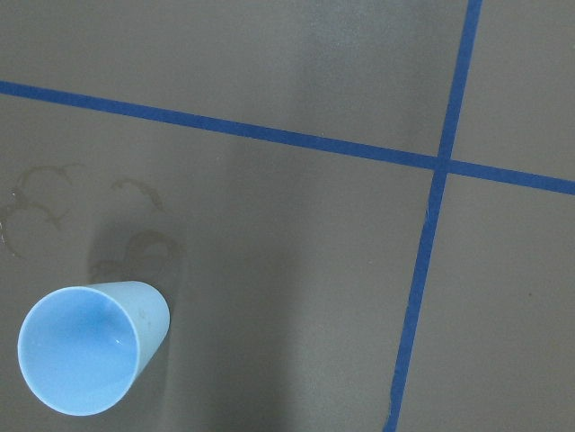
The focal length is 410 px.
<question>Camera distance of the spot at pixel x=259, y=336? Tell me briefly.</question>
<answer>That's 32.4 centimetres.</answer>
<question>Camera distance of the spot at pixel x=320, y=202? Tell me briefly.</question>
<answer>That's 31.8 centimetres.</answer>
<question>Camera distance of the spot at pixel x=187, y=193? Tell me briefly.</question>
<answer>That's 32.4 centimetres.</answer>
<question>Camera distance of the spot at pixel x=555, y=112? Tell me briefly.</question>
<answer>That's 30.7 centimetres.</answer>
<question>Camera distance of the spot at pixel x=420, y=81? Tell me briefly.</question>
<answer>That's 31.2 centimetres.</answer>
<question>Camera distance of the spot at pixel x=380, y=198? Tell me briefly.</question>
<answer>That's 31.6 centimetres.</answer>
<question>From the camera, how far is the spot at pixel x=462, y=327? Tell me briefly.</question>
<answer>The camera is 31.5 centimetres from the spot at pixel x=462, y=327.</answer>
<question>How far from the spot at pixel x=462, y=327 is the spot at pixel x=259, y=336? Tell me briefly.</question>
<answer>Best guess: 15.6 centimetres.</answer>
